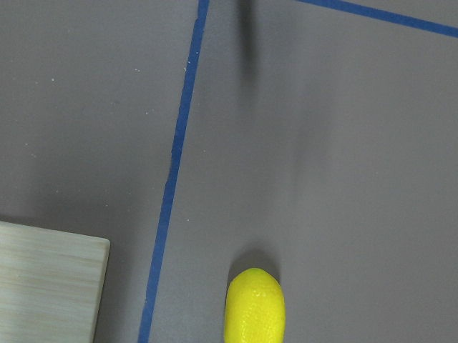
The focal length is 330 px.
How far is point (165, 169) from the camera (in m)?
0.316
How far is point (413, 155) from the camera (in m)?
0.336
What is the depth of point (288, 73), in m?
0.326
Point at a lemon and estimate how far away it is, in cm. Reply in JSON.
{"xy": [255, 317], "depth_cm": 27.8}
